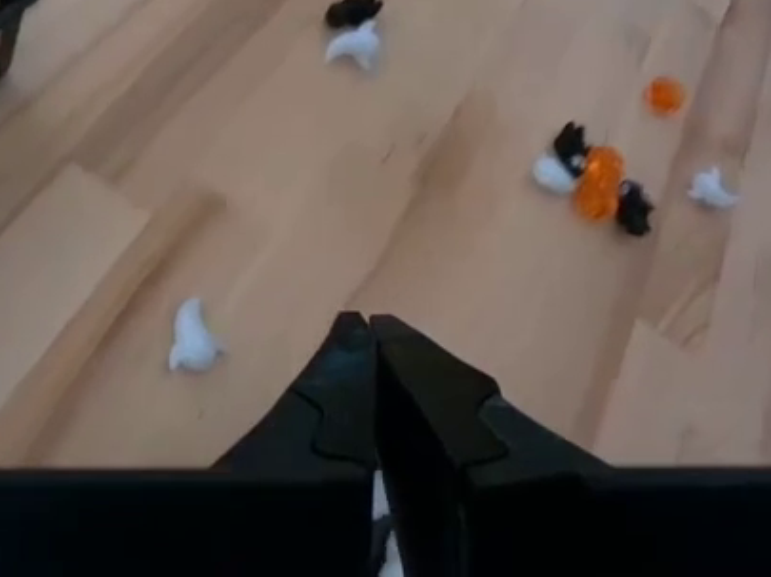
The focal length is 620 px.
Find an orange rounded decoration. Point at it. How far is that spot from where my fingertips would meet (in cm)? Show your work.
Where the fingertips would meet: at (383, 347), depth ~ 11.0 cm
Orange rounded decoration: at (602, 168), depth ~ 34.3 cm
Ahead = object depth - fingertip depth = 34.3 - 11.0 = 23.3 cm
Right of the fingertips ~ 14.4 cm
Down from the fingertips ~ -5.9 cm
Total distance = sqrt(ahead**2 + right**2 + down**2) = sqrt(23.3**2 + 14.4**2 + (-5.9)**2) = 28.0 cm
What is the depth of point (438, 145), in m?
0.327
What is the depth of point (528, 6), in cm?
38.9
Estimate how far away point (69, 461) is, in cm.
22.3
